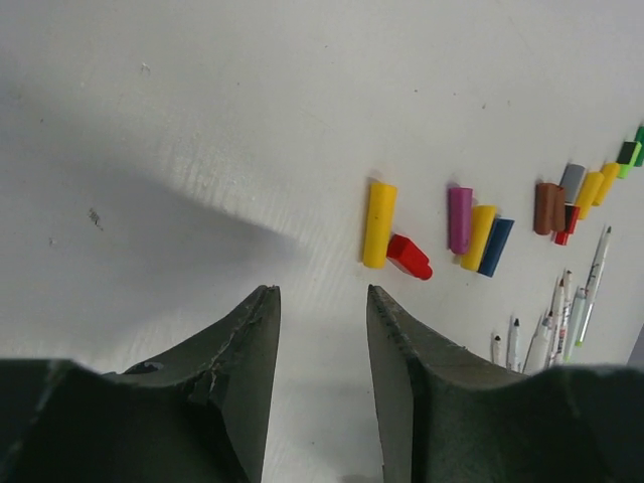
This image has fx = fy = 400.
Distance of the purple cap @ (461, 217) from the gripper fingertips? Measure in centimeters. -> 11.9 cm
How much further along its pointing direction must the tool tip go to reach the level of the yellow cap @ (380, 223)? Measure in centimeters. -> 4.7 cm
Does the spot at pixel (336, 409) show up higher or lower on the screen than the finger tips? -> Lower
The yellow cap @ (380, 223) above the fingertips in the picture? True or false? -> True
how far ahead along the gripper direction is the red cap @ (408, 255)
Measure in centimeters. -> 4.5 cm
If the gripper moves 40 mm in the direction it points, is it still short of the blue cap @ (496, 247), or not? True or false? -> True
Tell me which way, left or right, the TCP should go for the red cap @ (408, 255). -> Right
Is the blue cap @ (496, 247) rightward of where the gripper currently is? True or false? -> True
